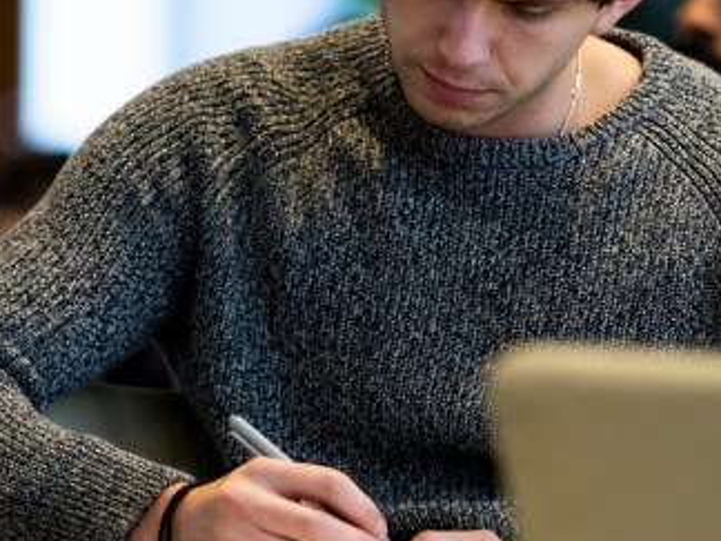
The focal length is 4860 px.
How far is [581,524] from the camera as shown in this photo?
264 centimetres

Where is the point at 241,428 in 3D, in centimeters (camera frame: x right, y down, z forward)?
(-10, 14, 417)

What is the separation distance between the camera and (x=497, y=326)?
4430mm

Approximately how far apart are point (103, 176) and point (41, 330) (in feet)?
0.64

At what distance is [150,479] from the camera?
4.19 m

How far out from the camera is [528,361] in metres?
2.56

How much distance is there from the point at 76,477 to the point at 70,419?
1.18ft

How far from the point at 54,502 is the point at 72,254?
0.33 metres

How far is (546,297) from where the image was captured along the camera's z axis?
4.42 metres

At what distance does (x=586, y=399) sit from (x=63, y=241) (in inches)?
75.6

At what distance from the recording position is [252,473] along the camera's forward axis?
403cm

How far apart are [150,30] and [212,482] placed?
8.31m

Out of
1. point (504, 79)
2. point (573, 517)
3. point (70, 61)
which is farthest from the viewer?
point (70, 61)

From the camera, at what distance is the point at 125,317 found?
445cm

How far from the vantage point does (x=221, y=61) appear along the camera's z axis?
15.4ft

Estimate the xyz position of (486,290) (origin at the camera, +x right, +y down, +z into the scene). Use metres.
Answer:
(0.12, 0.02, 4.45)

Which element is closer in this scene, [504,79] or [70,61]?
[504,79]

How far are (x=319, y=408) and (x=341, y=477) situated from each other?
50cm

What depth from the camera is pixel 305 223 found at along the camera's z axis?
4.50 m

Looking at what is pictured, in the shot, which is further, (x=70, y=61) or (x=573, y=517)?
(x=70, y=61)

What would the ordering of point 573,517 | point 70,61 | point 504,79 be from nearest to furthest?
point 573,517, point 504,79, point 70,61

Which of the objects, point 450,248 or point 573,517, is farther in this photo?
point 450,248

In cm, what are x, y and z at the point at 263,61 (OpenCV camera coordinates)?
(-9, -20, 470)
